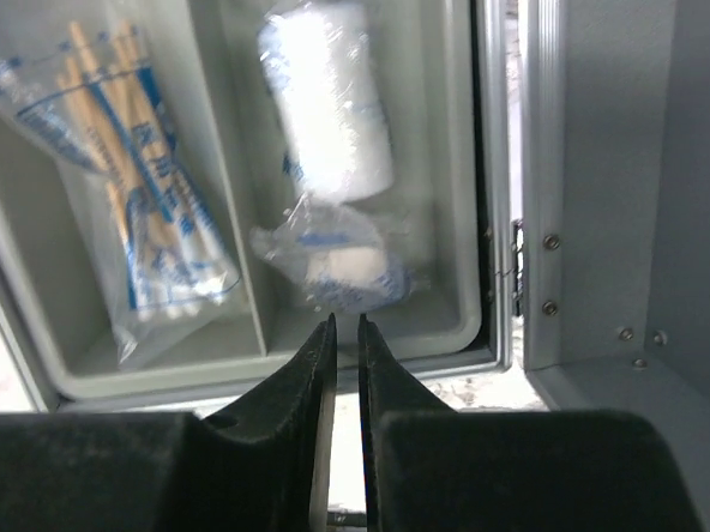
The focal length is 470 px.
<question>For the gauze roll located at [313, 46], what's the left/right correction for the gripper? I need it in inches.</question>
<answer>0.3 in left</answer>
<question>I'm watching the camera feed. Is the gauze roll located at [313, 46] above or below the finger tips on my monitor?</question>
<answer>above</answer>
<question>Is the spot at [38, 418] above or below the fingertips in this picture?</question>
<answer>below</answer>
